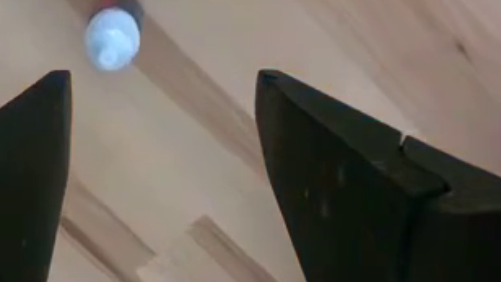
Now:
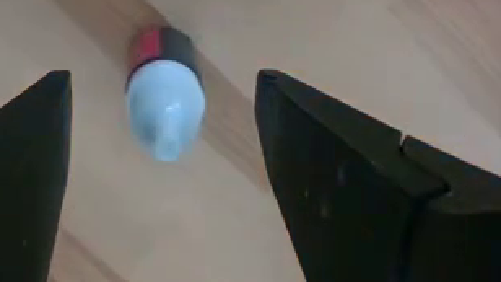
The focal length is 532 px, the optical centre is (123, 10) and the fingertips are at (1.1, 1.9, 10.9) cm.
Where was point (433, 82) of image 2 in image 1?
[316, 35]
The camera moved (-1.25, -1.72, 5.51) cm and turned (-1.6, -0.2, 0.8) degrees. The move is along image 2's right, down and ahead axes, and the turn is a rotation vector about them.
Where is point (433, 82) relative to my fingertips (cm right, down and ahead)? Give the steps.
Same point in image 1: (316, 35)
Lens distortion: small
Corrected for the turn = (316, 35) rotated by (1.6, 0.2, -0.8) degrees = (318, 17)
Disparity in x = 318 - 433 = -115 px
Pixels from centre = 318 - 123 = 195 px
Depth = (focal length · move right - pixels from centre · move ahead) / disparity = (532 · (-1.25) - 195 · 5.51) / (-115) = (-665 - 1074.45) / (-115) = -1739.45 / (-115) = 15.1 cm
Right of the camera = (x - centre x) · depth / focal length = (433 - 123) · 15.1 / 532 = 8.8 cm
Down from the camera = (y - centre y) · depth / focal length = (82 - 10) · 15.1 / 532 = 2.0 cm
Offset = (right, down, depth) - fingertips = (8.8, 2.0, 15.1) - (1.1, 1.9, 10.9) = (7.7, 0.1, 4.2) cm
Is that point where the fingertips would close? no
